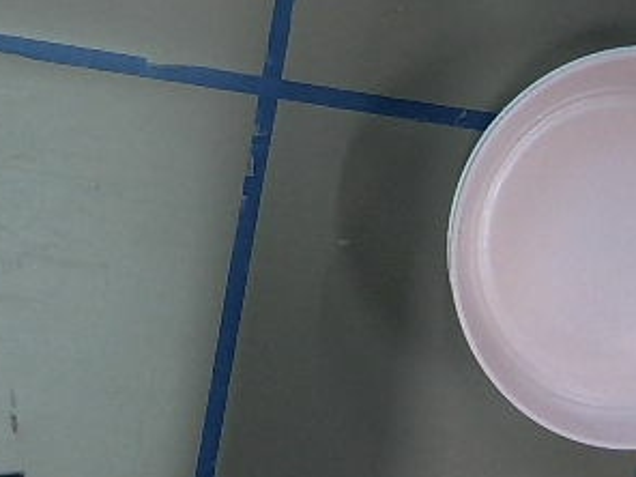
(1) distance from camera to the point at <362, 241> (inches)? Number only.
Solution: 20.9
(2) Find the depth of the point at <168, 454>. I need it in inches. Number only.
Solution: 21.3
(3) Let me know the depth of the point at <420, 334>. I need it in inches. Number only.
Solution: 21.5
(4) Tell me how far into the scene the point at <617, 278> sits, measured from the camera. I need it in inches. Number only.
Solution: 21.5
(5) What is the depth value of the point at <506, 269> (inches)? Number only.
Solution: 21.0
